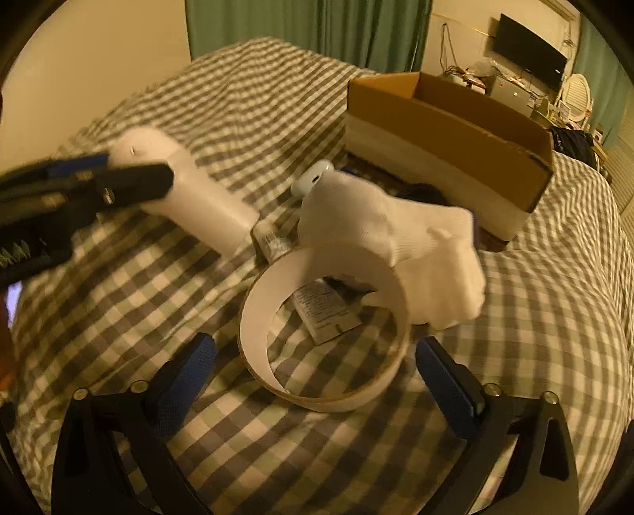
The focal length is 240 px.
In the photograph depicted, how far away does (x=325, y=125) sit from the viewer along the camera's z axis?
12.28 inches

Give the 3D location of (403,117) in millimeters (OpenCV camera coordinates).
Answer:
(80, -137, 185)

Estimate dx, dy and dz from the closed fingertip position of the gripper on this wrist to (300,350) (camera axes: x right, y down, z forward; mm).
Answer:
(-10, 10, 1)

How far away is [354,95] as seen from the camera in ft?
0.678

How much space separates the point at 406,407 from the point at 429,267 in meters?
0.073

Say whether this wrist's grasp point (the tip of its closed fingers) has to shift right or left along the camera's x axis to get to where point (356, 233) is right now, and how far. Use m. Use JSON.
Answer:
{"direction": "right", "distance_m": 0.023}

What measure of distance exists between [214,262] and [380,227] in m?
0.115

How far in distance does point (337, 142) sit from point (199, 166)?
0.195m

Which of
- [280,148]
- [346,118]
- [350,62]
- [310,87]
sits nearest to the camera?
[346,118]

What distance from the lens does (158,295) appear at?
12.9 centimetres

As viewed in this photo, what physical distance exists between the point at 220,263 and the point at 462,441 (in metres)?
0.178

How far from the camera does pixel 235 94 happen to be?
255 mm

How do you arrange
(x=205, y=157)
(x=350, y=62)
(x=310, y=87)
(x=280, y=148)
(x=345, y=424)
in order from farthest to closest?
(x=350, y=62)
(x=310, y=87)
(x=280, y=148)
(x=205, y=157)
(x=345, y=424)

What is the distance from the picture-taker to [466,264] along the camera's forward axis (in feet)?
0.346

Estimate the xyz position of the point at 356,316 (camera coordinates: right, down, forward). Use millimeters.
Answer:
(24, 31, 148)

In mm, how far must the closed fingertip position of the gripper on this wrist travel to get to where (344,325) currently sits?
20

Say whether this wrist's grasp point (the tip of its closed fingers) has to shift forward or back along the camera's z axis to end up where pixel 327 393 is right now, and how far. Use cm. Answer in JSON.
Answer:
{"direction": "back", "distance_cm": 2.3}

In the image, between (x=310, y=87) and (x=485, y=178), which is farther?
(x=310, y=87)

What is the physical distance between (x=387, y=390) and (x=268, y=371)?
6.1 centimetres

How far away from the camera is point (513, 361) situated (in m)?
0.086

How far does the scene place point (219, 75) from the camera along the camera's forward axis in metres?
0.263

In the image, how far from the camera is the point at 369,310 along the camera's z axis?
151 mm

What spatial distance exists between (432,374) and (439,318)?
0.127 feet

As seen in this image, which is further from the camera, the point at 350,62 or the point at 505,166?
the point at 350,62

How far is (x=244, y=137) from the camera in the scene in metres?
0.255

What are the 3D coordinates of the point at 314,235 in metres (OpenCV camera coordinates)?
(-0.002, -0.021, 0.170)

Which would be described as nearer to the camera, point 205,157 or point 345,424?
point 345,424
